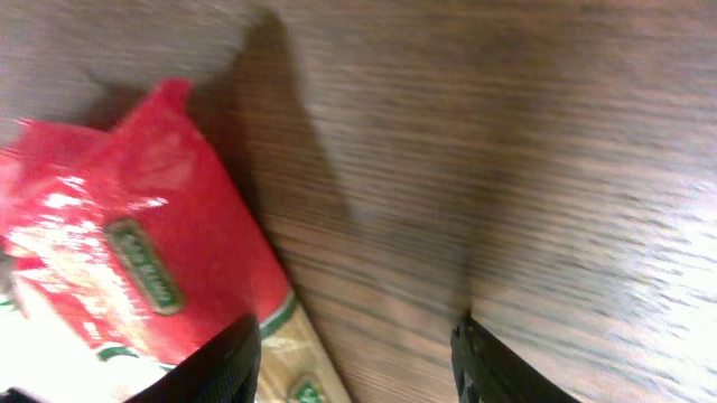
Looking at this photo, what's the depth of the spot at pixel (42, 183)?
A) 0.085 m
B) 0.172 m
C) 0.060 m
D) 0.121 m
A
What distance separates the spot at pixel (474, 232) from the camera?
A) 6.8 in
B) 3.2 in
B
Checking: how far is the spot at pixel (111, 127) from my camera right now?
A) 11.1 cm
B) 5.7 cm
A
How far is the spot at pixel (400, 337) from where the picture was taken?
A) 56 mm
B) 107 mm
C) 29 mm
B
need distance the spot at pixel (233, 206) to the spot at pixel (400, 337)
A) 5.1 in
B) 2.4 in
B
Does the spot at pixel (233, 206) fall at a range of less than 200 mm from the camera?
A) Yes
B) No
A
